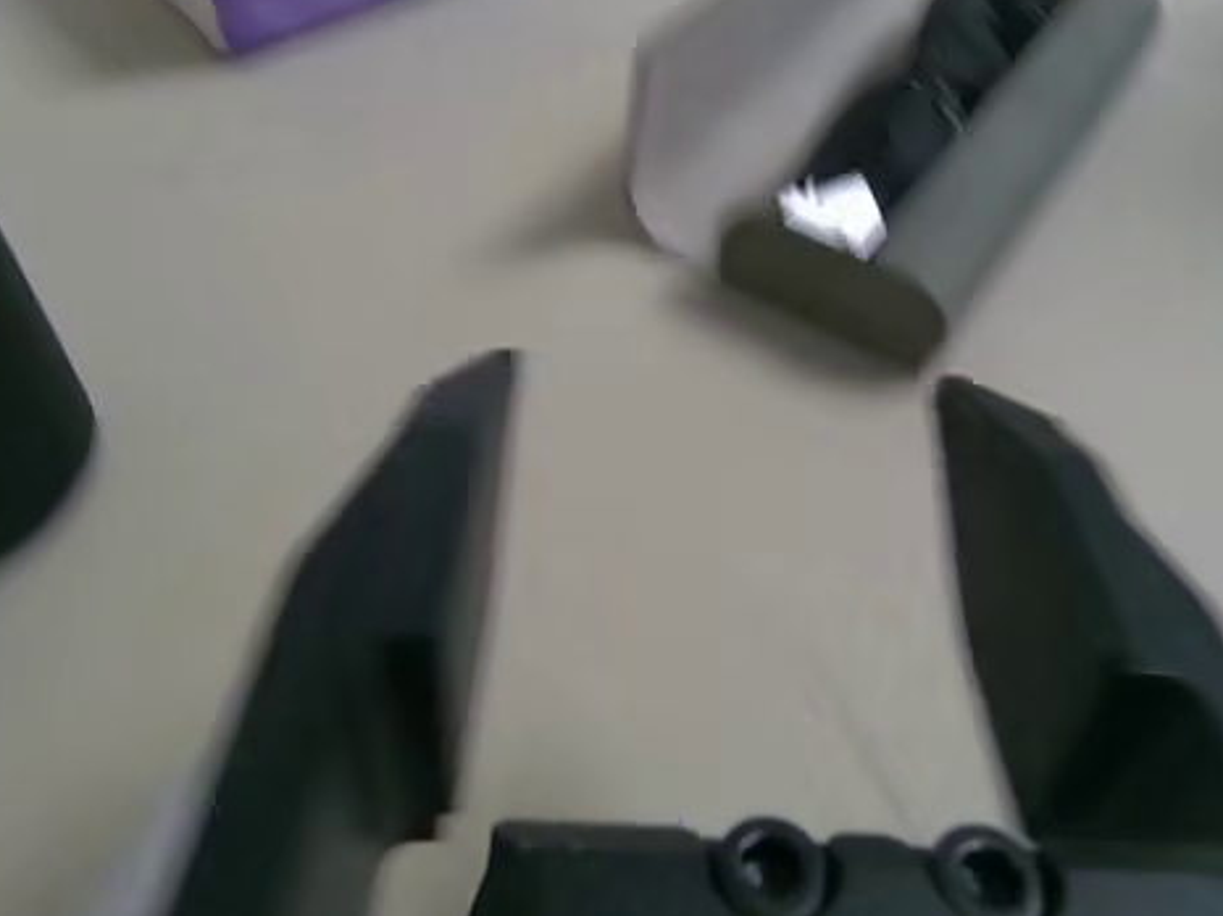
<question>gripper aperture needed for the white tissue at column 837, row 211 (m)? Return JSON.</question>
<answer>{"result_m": 0.022}</answer>
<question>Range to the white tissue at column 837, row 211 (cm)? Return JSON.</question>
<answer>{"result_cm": 23.1}</answer>
